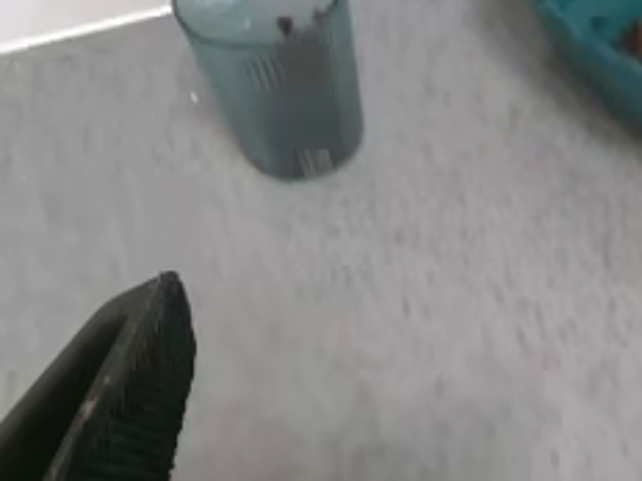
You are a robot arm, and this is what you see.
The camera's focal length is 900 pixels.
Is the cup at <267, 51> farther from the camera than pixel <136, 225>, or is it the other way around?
It's pixel <136, 225>.
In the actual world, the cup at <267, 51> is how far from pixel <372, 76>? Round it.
Straight line: 6 in.
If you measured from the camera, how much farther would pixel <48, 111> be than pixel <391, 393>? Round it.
The gap is 6 in.
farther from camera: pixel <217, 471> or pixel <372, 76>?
My answer is pixel <372, 76>.
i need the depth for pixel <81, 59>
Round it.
Pixel <81, 59> sits about 24 in away.
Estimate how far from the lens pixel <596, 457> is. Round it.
About 15 in.
